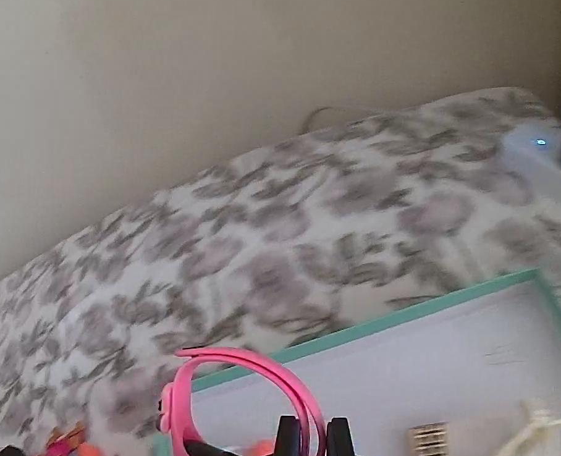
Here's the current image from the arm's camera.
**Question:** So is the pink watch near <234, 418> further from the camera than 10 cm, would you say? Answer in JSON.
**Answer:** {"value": true}

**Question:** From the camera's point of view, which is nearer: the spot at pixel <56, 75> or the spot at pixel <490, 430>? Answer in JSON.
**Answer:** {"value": "spot at pixel <490, 430>"}

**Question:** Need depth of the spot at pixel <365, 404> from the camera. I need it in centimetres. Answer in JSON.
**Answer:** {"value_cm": 22.9}

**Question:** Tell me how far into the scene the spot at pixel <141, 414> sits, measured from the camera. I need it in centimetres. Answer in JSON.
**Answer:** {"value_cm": 29.1}

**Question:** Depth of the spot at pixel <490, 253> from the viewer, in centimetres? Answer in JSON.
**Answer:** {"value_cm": 27.3}

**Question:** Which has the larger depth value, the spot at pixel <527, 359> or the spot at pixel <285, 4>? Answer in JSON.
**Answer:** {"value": "spot at pixel <285, 4>"}

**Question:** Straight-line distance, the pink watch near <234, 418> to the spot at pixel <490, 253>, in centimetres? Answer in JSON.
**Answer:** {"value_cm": 24.0}

